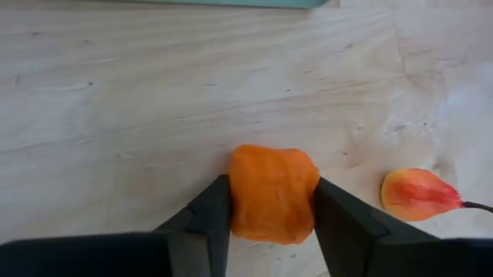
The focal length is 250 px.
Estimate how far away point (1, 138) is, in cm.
8.0
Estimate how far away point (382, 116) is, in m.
0.15
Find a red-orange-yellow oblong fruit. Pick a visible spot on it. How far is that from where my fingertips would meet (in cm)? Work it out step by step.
Where the fingertips would meet: at (271, 184), depth ≈ 11.0 cm
Red-orange-yellow oblong fruit: at (418, 196), depth ≈ 13.5 cm
Ahead = object depth − fingertip depth = 13.5 − 11.0 = 2.5 cm
Right of the fingertips ≈ 8.3 cm
Down from the fingertips ≈ 1.1 cm
Total distance = √(ahead² + right² + down²) = √(2.5² + 8.3² + 1.1²) = 8.7 cm
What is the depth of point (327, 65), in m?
0.14
